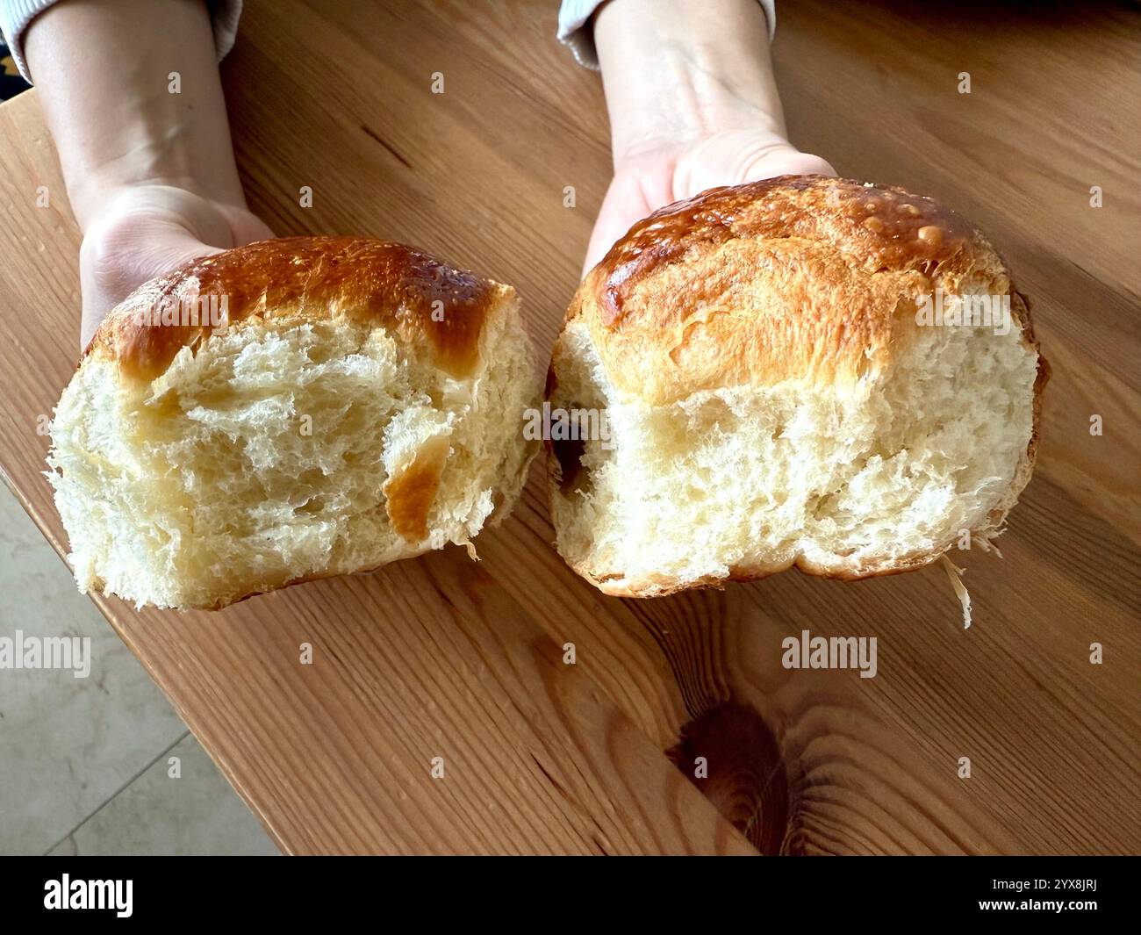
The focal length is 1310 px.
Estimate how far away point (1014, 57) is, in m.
0.472
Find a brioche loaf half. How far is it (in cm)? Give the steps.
Location: (790, 391)
Edge pixels: (550, 453), (1029, 327)
Size in pixels = sqrt((1029 - 550)^2 + (453 - 327)^2) = 495 px
Actual size ≈ 12.5 cm
Distance from the camera = focal length * actual size / size in pixels = 1310 * 12.5 / 495 = 33.1 cm
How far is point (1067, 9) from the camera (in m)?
0.478
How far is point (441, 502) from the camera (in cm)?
34.2
